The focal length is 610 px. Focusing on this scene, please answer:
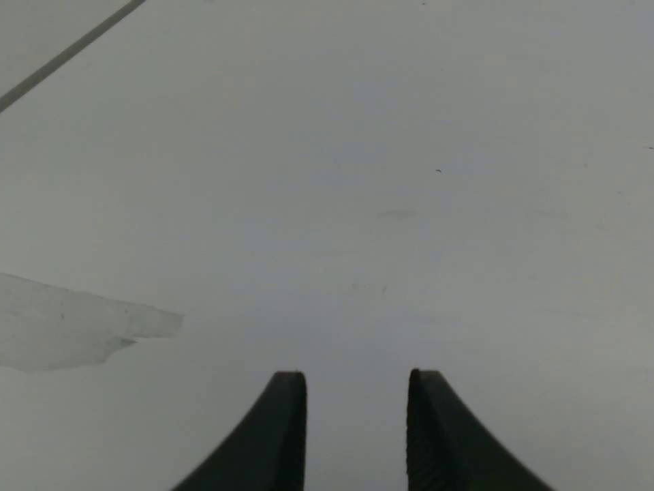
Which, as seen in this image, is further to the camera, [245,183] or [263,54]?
[263,54]

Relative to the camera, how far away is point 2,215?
0.984ft

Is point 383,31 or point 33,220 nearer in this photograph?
point 33,220

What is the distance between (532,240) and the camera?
1.011 ft

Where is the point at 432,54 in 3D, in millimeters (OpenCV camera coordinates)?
(77, -139, 450)

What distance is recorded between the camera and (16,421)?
0.223 m

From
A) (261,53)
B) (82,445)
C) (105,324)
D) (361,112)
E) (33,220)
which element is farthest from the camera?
(261,53)

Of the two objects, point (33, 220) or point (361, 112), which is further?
point (361, 112)

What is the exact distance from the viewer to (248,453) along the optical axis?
8.5 cm

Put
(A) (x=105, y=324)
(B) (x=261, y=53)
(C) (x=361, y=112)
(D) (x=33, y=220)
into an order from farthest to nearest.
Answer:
1. (B) (x=261, y=53)
2. (C) (x=361, y=112)
3. (D) (x=33, y=220)
4. (A) (x=105, y=324)

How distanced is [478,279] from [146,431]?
0.159m

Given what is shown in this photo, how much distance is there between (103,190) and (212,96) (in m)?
0.106

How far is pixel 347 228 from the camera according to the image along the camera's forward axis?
0.306 metres

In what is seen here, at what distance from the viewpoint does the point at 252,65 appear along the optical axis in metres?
0.421

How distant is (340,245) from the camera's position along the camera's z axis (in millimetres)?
297

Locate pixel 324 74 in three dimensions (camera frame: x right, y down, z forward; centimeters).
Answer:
(-0.2, -11.6, 41.8)

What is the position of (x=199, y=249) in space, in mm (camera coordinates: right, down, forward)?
(-60, 2, 290)

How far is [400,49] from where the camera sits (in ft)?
1.483

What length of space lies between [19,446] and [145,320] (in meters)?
0.066

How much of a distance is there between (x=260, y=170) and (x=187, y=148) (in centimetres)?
4.6

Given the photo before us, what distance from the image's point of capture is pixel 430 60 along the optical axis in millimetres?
442

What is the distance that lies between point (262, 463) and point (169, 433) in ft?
0.502

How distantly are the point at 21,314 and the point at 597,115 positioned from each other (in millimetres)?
351
